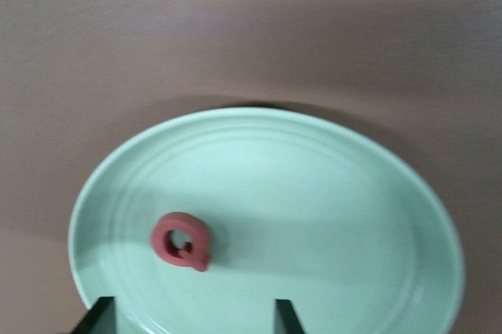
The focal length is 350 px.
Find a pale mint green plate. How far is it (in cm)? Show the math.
Position in the image: (323, 223)
Opposite edges: (79, 290), (442, 207)
Apparent size = √((442 - 79)² + (290 - 207)²) = 372 px
True size ≈ 19.2 cm
Depth = focal length · true size / apparent size = 350 · 19.2 / 372 = 18.1 cm
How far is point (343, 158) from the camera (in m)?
0.159
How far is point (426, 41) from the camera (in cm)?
14.0
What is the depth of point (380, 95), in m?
0.153
